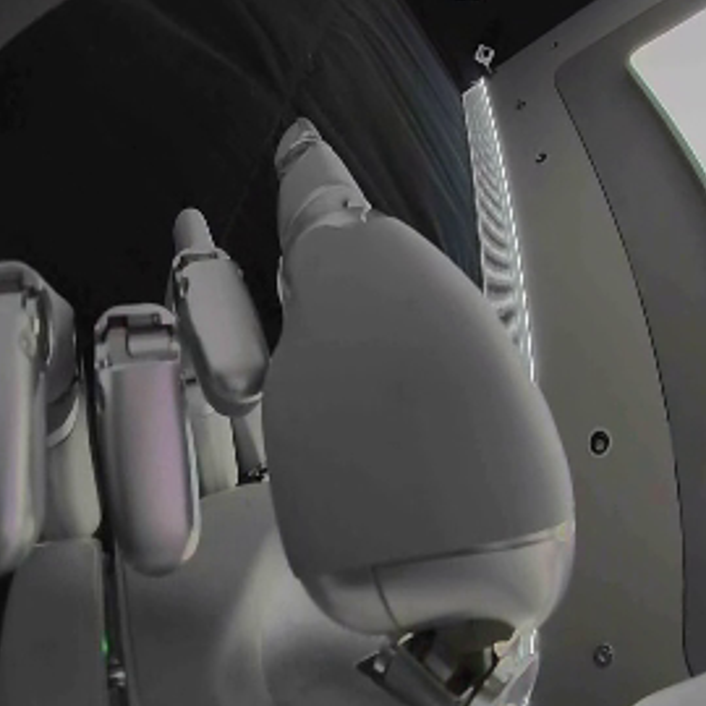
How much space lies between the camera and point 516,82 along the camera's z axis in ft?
7.82

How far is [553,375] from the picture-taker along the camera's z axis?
5.046 feet

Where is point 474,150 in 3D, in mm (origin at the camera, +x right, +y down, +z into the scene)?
(960, -1182, 2421)

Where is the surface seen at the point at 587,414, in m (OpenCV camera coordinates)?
(1.016, 0.245, 1.384)

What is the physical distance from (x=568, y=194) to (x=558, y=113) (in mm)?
632

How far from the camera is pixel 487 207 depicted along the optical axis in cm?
216.0

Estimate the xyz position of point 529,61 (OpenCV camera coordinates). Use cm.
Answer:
(156.0, -183.2, 234.5)

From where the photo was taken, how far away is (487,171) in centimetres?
227.1

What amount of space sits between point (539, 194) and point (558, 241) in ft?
1.08

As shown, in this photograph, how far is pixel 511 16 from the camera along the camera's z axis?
226.7 cm

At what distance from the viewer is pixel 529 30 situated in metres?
2.33

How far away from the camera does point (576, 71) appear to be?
1.98m

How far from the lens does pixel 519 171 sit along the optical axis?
6.848 feet

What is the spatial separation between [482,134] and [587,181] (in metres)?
0.97

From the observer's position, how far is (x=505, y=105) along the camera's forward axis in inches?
93.62
